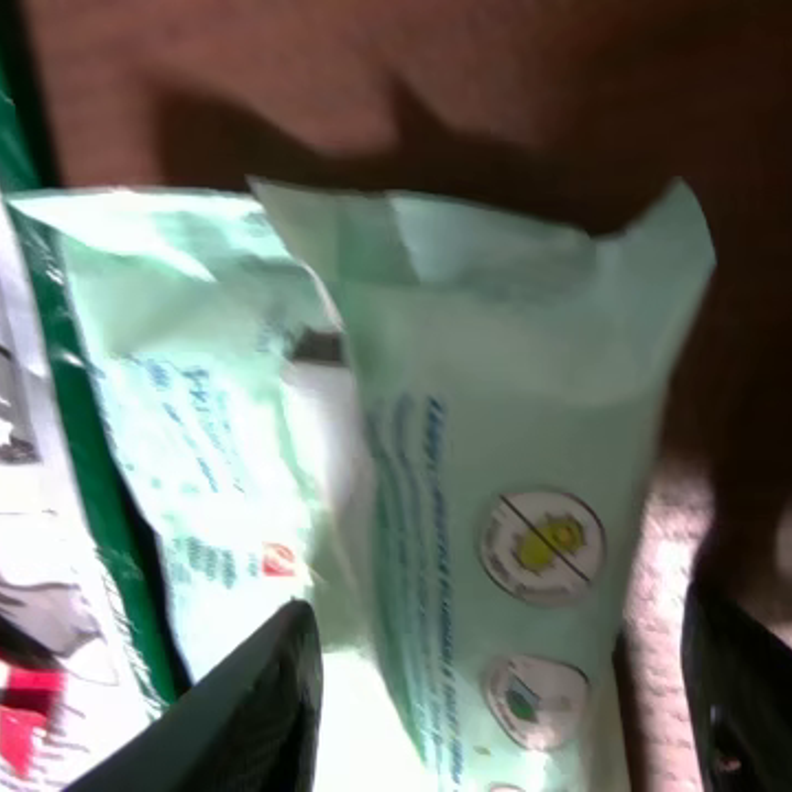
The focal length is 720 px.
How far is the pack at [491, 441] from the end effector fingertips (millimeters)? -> 36
